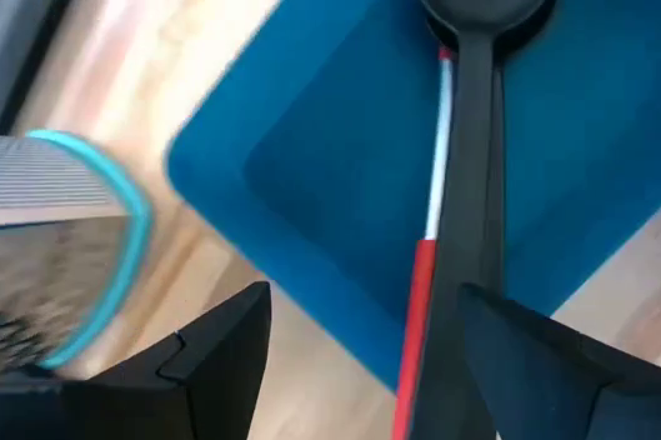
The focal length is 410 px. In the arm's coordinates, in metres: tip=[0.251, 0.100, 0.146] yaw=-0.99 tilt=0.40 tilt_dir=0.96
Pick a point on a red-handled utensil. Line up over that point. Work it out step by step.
Red-handled utensil: at (420, 281)
Where the gripper would land: (381, 264)
Offset right in the picture ~ 0.019 m
Offset up in the picture ~ -0.003 m
Picture right, in the arm's axes = (cos(yaw), sin(yaw)) = (cos(-0.99), sin(-0.99)) = (0.549, -0.836)
Picture up, in the arm's axes = (-sin(yaw), cos(yaw)) = (0.836, 0.549)
Move = offset right * picture right + offset up * picture up = 0.019 * (0.549, -0.836) + (-0.003) * (0.836, 0.549) = (0.008, -0.018) m
Goal = tip + move = (0.251, 0.100) + (0.008, -0.018) = (0.259, 0.082) m
Length of the move = sqrt(0.008**2 + (-0.018)**2) = 0.01970 m
Lined up before the move (within 0.02 m)? 0.01970 < 0.02, so yes
